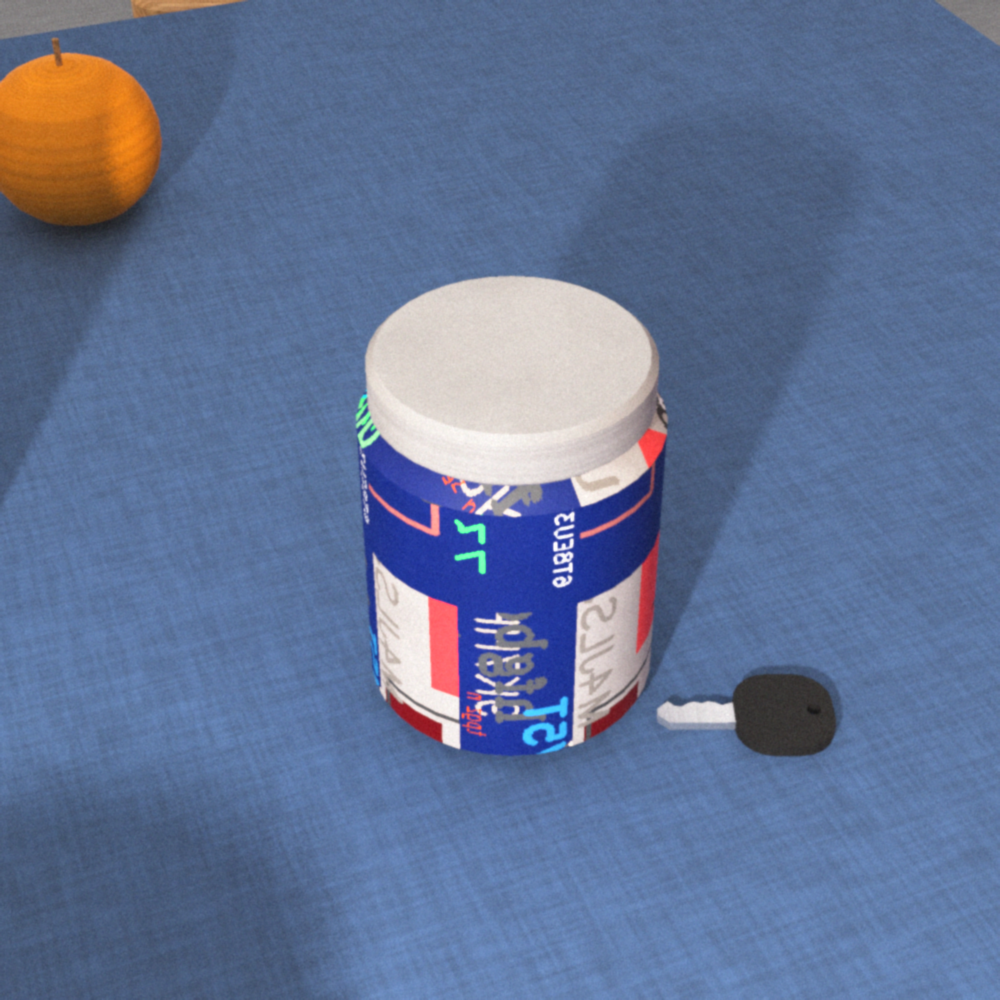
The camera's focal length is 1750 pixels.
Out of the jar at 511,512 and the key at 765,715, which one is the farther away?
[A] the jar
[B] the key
[B] the key
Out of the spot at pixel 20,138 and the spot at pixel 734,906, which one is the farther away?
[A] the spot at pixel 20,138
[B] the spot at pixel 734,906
[A] the spot at pixel 20,138
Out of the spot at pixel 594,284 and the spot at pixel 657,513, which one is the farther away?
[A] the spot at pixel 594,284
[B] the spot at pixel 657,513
[A] the spot at pixel 594,284
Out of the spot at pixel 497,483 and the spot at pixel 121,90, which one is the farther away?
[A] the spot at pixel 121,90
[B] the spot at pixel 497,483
[A] the spot at pixel 121,90
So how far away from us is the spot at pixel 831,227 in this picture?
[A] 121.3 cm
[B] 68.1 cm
[B] 68.1 cm
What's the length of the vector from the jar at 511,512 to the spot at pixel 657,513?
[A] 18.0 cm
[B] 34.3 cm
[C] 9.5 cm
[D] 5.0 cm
[D] 5.0 cm
